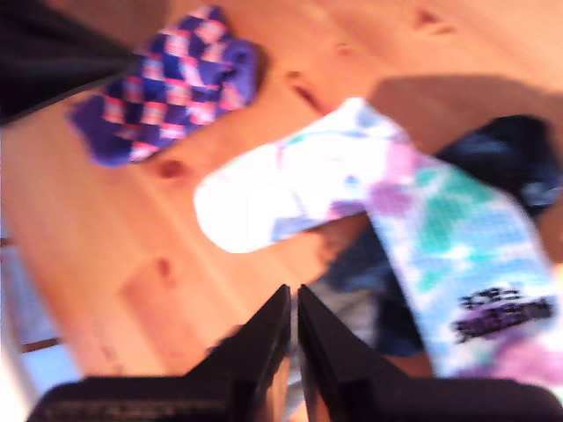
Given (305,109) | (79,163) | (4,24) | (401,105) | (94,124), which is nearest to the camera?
(4,24)

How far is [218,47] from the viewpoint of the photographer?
0.929ft

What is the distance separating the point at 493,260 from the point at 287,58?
0.655 feet

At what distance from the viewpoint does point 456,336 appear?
0.23 metres

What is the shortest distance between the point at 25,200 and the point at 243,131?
0.901 feet

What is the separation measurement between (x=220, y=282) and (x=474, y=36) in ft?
0.80

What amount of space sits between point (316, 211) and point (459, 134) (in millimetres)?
102

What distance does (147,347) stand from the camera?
13.49 inches

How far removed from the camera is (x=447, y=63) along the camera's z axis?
0.25 metres

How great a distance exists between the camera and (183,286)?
1.085ft

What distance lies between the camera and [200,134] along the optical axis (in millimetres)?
334

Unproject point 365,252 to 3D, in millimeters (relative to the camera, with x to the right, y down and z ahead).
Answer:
(50, 27, 254)

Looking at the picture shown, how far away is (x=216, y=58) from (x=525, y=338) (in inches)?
10.12

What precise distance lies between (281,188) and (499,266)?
14.4cm

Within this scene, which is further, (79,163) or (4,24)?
(79,163)

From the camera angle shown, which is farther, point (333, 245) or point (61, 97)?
point (333, 245)

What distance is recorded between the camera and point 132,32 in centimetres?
37.7

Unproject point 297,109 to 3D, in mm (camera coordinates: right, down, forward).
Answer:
(8, -75, 296)

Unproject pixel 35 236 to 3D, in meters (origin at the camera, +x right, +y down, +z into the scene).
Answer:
(-0.260, 0.027, 0.417)

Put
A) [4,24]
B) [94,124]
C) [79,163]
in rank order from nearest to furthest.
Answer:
[4,24]
[94,124]
[79,163]

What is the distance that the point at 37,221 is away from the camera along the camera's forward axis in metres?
0.42

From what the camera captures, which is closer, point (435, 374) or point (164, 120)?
point (435, 374)

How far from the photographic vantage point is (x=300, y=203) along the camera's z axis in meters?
0.28
